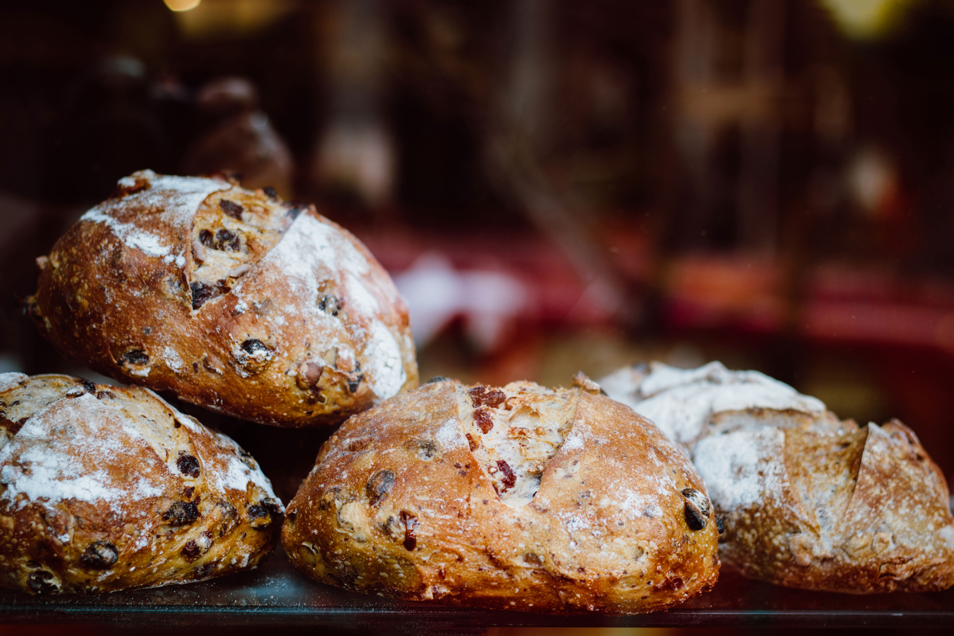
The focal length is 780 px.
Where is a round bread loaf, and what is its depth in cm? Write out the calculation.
Location: (506, 502)
Opposite edges: (297, 494), (713, 517)
Size in the image = √((713 - 297)² + (517 - 494)²) = 417 px
True size ≈ 16.0 cm
Distance from the camera = focal length · true size / size in the image = 780 · 16.0 / 417 = 29.9 cm
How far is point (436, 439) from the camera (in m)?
0.309
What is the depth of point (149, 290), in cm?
32.2
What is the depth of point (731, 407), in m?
0.398
